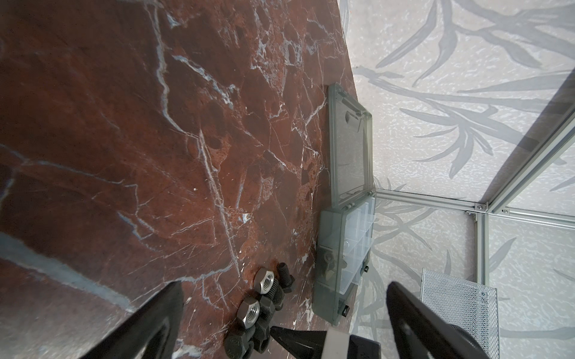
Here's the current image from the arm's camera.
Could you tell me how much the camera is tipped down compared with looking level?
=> approx. 33 degrees
